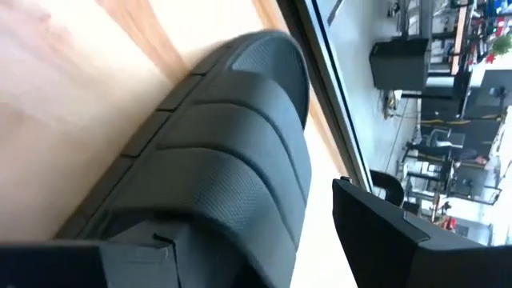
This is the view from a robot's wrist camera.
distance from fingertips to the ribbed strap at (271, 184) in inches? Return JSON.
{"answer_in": 0.5}

